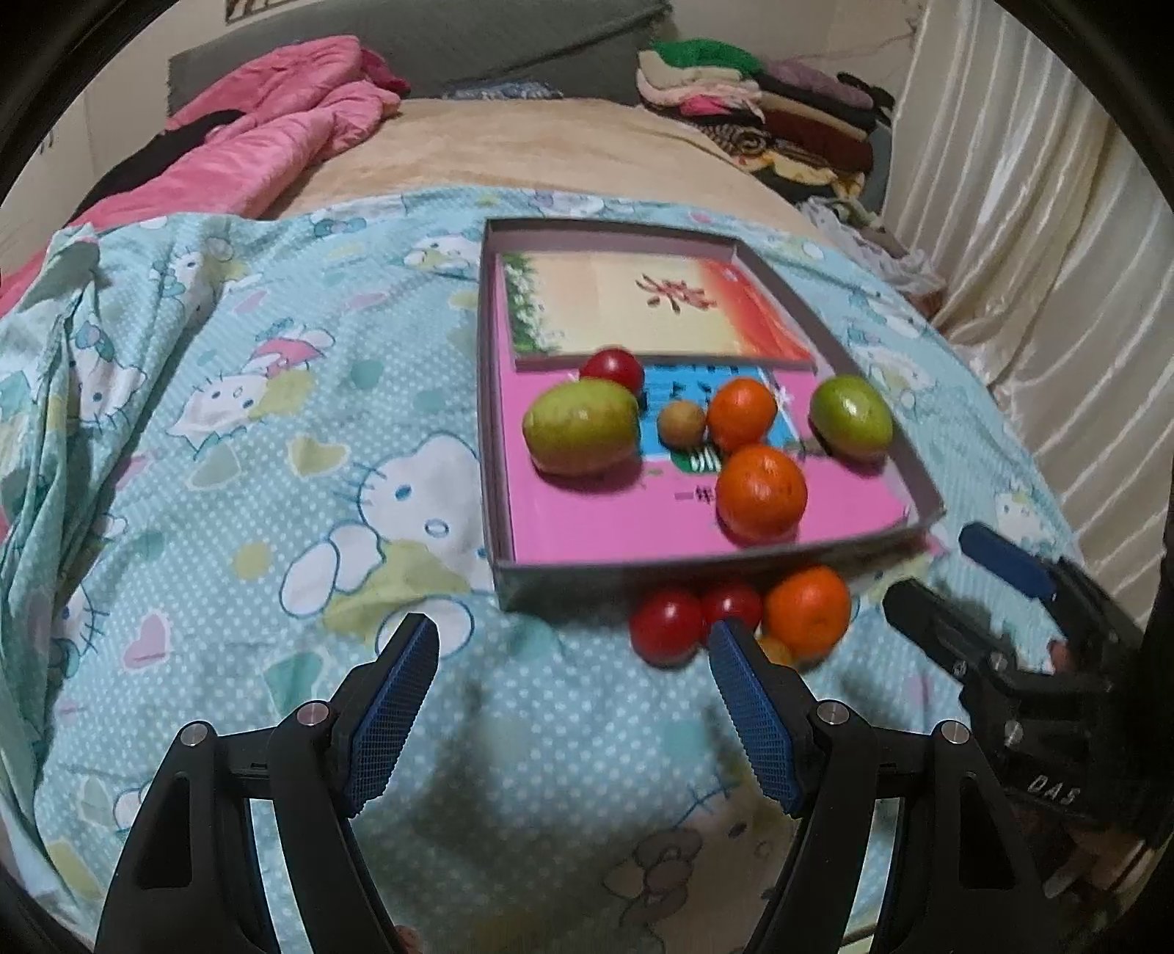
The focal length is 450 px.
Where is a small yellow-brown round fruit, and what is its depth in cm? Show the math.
Location: (682, 419)
Edge pixels: (682, 400), (682, 450)
Size in the image = 450 - 400 = 50 px
True size ≈ 2.4 cm
Depth = focal length * true size / size in the image = 450 * 2.4 / 50 = 21.6 cm
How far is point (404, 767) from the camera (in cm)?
12.1
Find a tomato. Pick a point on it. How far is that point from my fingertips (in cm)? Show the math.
Where the fingertips would meet: pixel (577, 620), depth ≈ 13.1 cm
Tomato: pixel (666, 627), depth ≈ 15.7 cm
Ahead = object depth - fingertip depth = 15.7 - 13.1 = 2.6 cm
Right of the fingertips ≈ 3.2 cm
Down from the fingertips ≈ 1.1 cm
Straight-line distance = sqrt(ahead^2 + right^2 + down^2) = sqrt(2.6^2 + 3.2^2 + 1.1^2) = 4.3 cm
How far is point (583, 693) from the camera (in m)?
0.152
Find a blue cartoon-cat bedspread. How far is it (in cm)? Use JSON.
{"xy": [238, 445], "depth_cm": 18.3}
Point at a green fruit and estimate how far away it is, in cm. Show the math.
Location: (580, 425)
Edge pixels: (524, 439), (638, 415)
Size in the image = sqrt((638 - 524)^2 + (439 - 415)^2) = 116 px
True size ≈ 4.8 cm
Depth = focal length * true size / size in the image = 450 * 4.8 / 116 = 18.6 cm
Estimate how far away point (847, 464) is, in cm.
22.7
